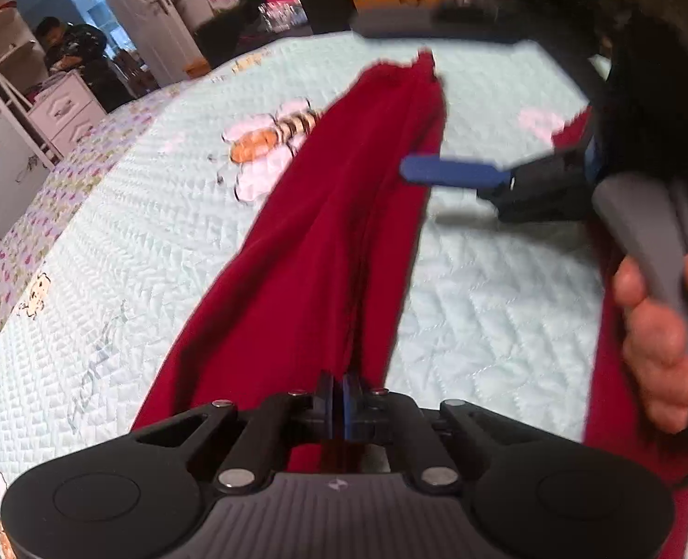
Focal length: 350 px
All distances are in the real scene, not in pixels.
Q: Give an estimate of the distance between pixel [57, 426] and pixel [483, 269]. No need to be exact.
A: approximately 37 cm
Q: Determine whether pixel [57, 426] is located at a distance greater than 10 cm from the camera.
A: yes
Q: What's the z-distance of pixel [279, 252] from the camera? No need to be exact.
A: approximately 21 cm
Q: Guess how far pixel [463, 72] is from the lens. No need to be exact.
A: approximately 30 cm
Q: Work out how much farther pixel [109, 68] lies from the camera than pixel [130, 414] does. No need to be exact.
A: approximately 123 cm
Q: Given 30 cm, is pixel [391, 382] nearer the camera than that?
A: yes
